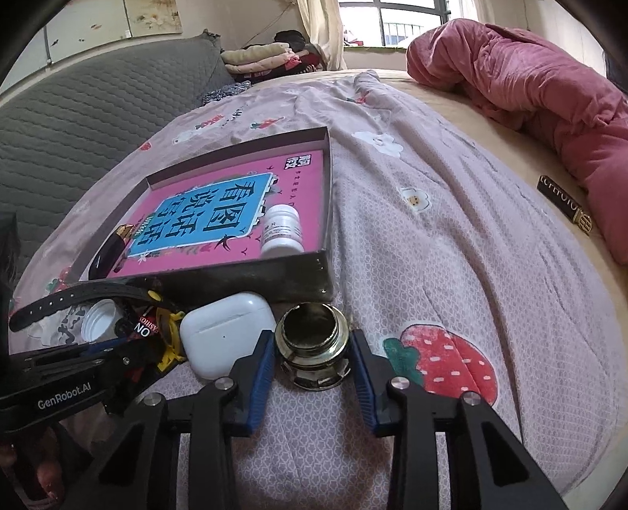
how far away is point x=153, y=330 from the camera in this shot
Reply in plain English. Point x=153, y=330 lies at roughly 5.9 in from the camera.
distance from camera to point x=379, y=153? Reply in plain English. The distance from the camera to point x=379, y=153 is 10.5 in.
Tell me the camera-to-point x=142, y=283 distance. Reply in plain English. Point x=142, y=283 lies at roughly 5.7 in from the camera.
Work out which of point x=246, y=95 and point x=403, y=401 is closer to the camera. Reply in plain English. The nearer to the camera, of point x=246, y=95 and point x=403, y=401, is point x=403, y=401.
